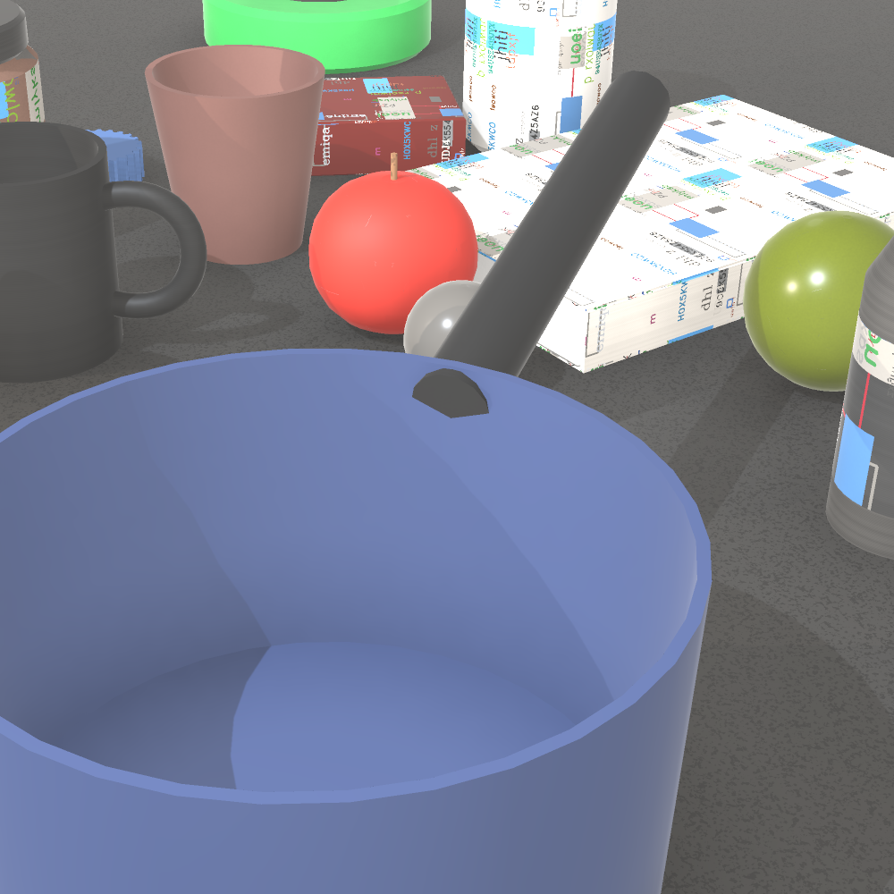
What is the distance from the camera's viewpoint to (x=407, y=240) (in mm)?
598

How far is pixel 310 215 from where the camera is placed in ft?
2.436

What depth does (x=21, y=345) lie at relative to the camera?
0.587m

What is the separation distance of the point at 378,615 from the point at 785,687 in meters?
0.116

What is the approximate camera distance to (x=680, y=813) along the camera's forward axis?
40.6 cm

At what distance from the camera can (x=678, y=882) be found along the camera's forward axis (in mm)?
385

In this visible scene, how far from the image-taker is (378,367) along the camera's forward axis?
41.4cm

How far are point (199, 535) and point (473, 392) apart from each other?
8.5 cm

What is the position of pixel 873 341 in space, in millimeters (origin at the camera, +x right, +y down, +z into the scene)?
(129, -32, 483)

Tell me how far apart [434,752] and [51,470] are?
0.122 metres

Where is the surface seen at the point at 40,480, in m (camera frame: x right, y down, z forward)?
(-0.098, 0.008, 0.387)

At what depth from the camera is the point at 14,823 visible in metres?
0.296

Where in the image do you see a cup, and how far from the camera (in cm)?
(240, 143), 65.6 cm

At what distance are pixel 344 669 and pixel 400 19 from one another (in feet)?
1.882

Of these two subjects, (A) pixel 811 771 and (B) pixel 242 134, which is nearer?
(A) pixel 811 771

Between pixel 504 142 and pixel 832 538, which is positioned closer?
pixel 832 538

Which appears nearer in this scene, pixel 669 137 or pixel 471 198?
pixel 471 198

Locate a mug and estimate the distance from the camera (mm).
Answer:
(74,252), 580 mm

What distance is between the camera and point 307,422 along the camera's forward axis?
16.64 inches
